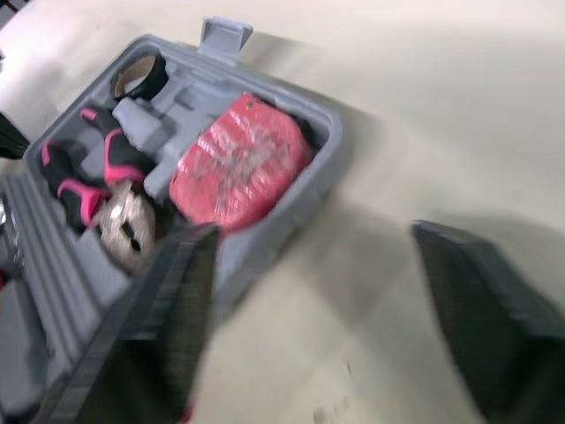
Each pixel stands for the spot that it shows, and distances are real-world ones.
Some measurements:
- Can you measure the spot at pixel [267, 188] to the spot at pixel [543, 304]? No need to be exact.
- They're about 8 centimetres apart.
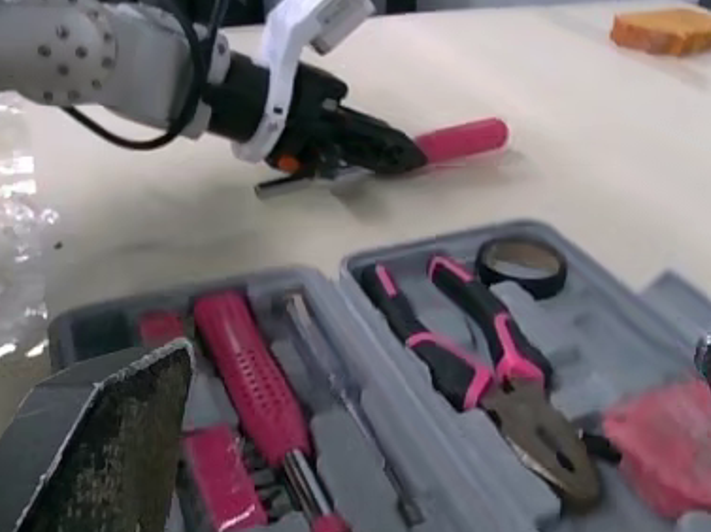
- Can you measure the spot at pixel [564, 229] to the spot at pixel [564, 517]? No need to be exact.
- They're about 21 centimetres apart.
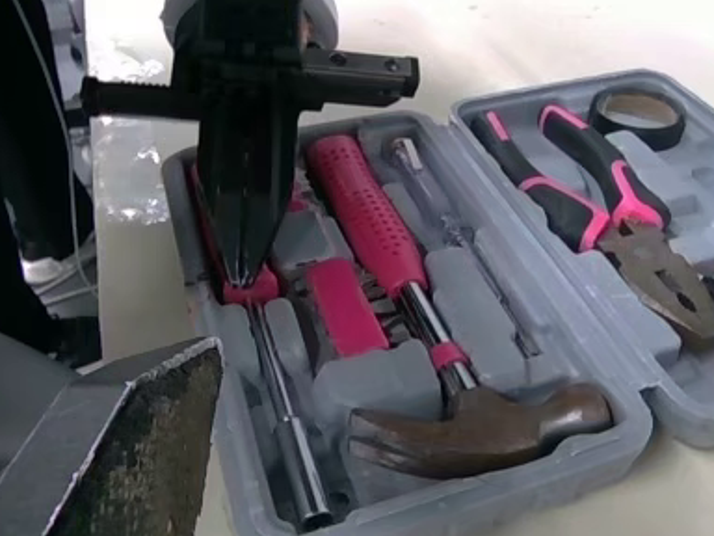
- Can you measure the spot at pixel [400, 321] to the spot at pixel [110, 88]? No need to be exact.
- They're about 13 centimetres apart.
